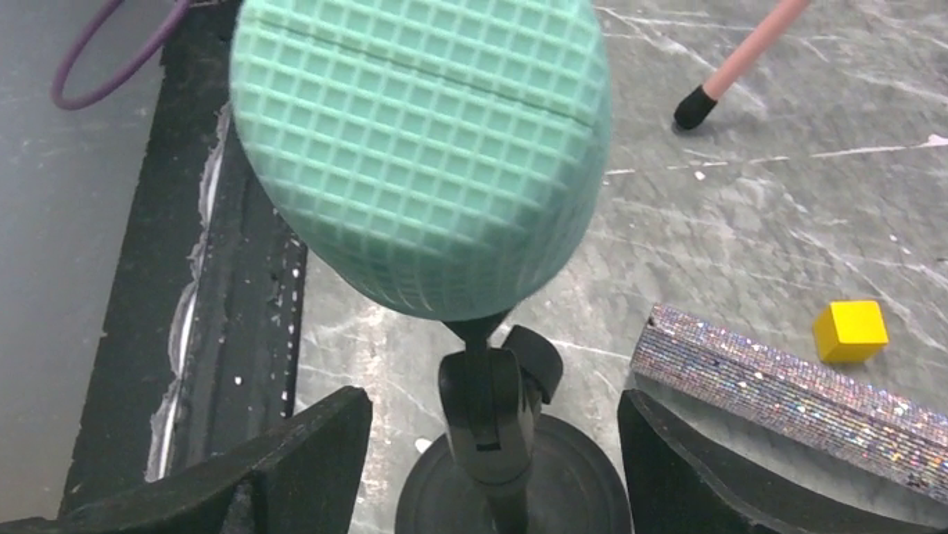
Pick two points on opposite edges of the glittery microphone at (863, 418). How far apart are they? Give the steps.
Physical size ≈ 3.7 cm
Edge pixels: (848, 462), (874, 389)
Size in pixels = sqrt((874 - 848)^2 + (462 - 389)^2) = 77 px
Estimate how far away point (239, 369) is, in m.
0.343
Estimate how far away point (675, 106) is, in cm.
41.9
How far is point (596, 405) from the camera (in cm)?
32.6
